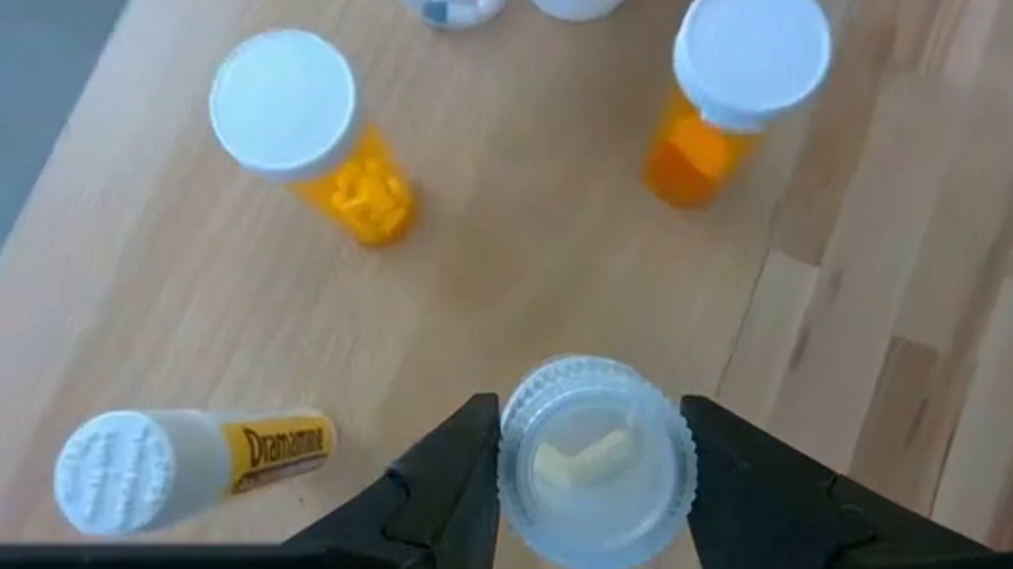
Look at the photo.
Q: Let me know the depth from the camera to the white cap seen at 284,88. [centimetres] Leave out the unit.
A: 10.9
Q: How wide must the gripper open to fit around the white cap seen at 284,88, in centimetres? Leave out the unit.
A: 2.6
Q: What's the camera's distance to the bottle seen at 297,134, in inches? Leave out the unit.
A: 4.3
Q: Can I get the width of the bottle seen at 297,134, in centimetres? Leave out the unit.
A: 2.2
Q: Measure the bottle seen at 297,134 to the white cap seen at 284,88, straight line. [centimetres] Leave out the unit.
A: 0.9
